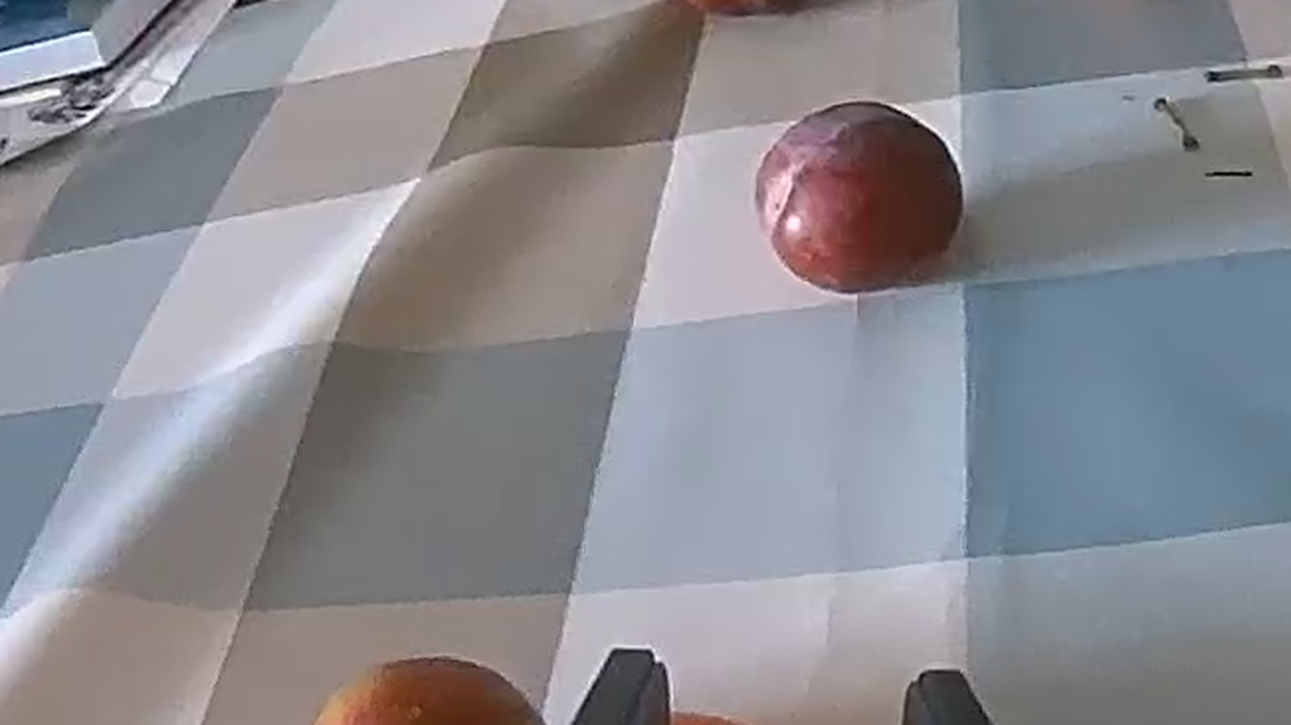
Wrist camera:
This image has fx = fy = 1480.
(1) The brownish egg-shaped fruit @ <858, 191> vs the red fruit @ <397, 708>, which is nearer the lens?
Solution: The red fruit.
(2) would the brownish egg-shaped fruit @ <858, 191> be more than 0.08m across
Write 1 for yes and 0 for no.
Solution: 0
